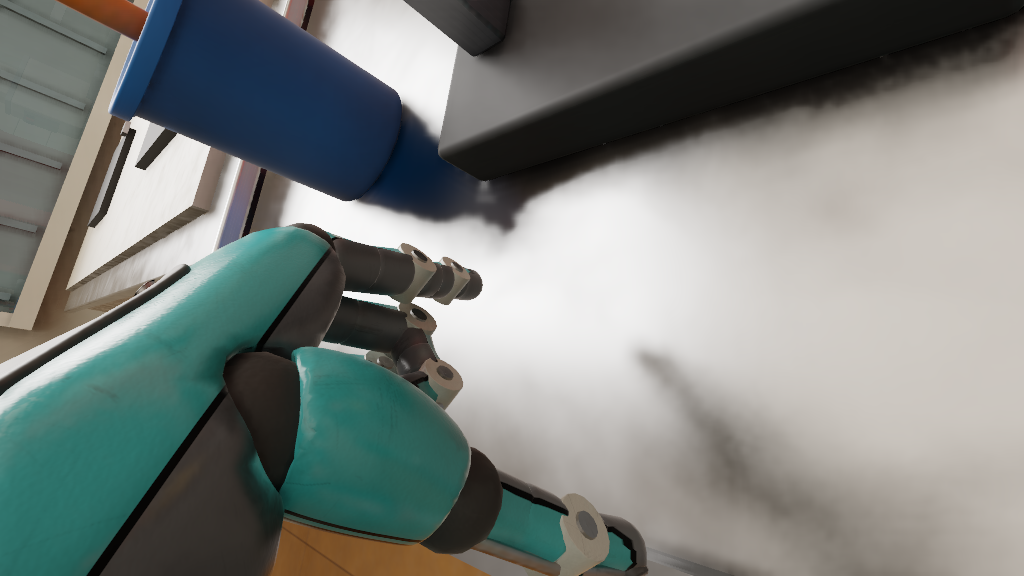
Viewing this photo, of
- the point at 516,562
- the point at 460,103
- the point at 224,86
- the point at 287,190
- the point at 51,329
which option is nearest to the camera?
the point at 516,562

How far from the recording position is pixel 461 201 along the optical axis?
0.786ft

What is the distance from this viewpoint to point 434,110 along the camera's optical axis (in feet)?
0.928

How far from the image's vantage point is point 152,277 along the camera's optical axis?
594 millimetres

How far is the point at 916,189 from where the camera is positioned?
4.48 inches

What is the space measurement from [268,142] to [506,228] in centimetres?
15.4

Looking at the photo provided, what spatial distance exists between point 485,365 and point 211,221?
0.392 metres

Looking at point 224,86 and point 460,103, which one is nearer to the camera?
point 460,103

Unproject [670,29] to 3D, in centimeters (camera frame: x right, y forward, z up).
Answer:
(4.5, 13.9, 7.4)

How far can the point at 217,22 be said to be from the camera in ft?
0.761

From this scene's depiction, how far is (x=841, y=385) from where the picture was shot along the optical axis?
0.114 m

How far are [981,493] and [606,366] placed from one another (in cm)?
8.9

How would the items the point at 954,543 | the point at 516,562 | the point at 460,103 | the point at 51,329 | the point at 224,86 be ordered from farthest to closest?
the point at 51,329 > the point at 224,86 > the point at 460,103 > the point at 954,543 > the point at 516,562

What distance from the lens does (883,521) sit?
0.102 m

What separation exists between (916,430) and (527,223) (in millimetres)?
140

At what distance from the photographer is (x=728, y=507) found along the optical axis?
0.404 feet

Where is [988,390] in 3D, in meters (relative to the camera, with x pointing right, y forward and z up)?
(0.095, 0.097, -0.021)

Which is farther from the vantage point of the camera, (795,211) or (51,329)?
(51,329)

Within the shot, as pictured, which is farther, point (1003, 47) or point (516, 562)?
point (1003, 47)

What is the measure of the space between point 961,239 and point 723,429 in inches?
2.68

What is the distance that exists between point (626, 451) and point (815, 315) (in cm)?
6.4

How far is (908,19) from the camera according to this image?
113mm

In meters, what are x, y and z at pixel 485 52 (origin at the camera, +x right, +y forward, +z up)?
(-0.011, 0.204, 0.099)
